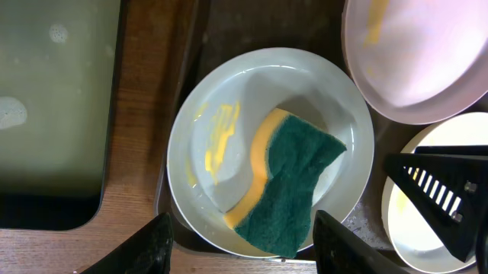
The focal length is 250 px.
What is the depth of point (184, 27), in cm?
19.9
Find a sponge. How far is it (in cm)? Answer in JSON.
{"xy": [293, 151], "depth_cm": 20.0}
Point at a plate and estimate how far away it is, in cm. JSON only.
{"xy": [285, 78], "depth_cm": 22.3}
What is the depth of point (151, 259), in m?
0.074
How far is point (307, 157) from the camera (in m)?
0.201
